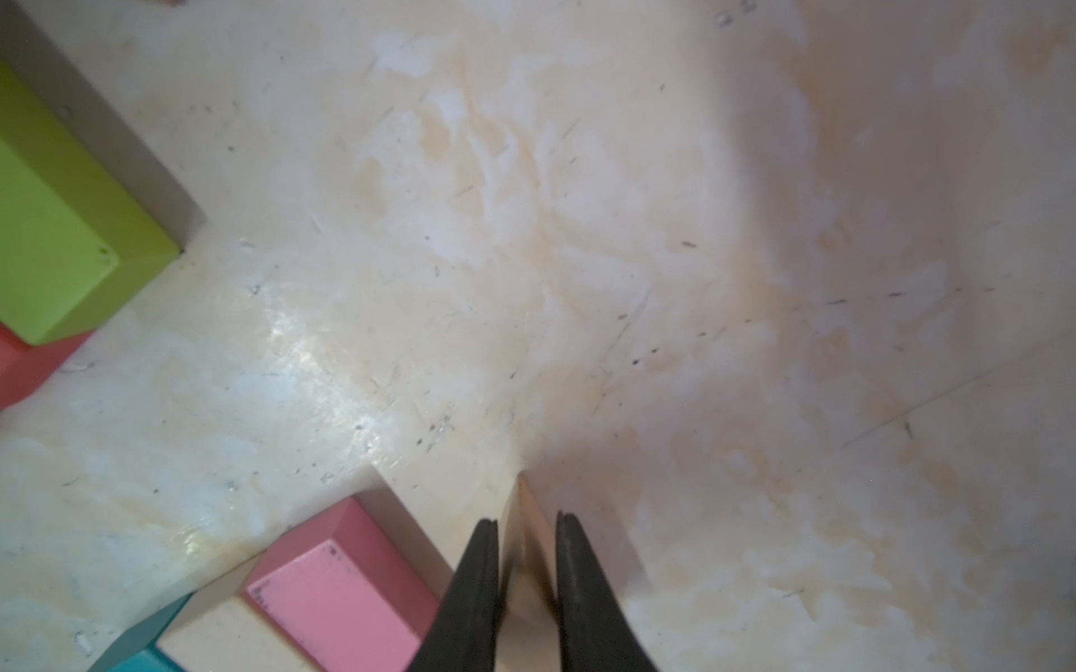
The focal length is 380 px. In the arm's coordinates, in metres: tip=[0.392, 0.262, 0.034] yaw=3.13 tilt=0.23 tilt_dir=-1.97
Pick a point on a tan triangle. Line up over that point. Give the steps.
Tan triangle: at (524, 500)
Spot straight below the gripper: (521, 487)
Gap right in the image ≈ 0.000 m
Gap up in the image ≈ -0.004 m
Image right, in the arm's axes = (cos(yaw), sin(yaw)) = (cos(3.13), sin(3.13)) = (-1.000, 0.012)
Image up, in the arm's axes = (-sin(yaw), cos(yaw)) = (-0.012, -1.000)
Move = gap right × image right + gap up × image up = 0.000 × (-1.000, 0.012) + (-0.004) × (-0.012, -1.000) = (0.000, 0.004) m
Goal = tip + move = (0.392, 0.262) + (0.000, 0.004) = (0.392, 0.266) m
Distance to move = √(0.000² + 0.004²) = 0.004 m
Lined up before moving (within 0.02 m)? 0.004 < 0.02, so yes
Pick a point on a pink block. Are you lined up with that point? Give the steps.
Pink block: at (343, 593)
Spot straight below the gripper: (521, 487)
Gap right in the image ≈ -0.050 m
Gap up in the image ≈ -0.020 m
Image right, in the arm's axes = (cos(yaw), sin(yaw)) = (cos(3.13), sin(3.13)) = (-1.000, 0.012)
Image up, in the arm's axes = (-sin(yaw), cos(yaw)) = (-0.012, -1.000)
Move = gap right × image right + gap up × image up = -0.050 × (-1.000, 0.012) + (-0.020) × (-0.012, -1.000) = (0.050, 0.019) m
Goal = tip + move = (0.392, 0.262) + (0.050, 0.019) = (0.442, 0.281) m
Distance to move = √(0.050² + 0.019²) = 0.053 m
Lined up (within 0.02 m)? 0.053 ≥ 0.02, so no
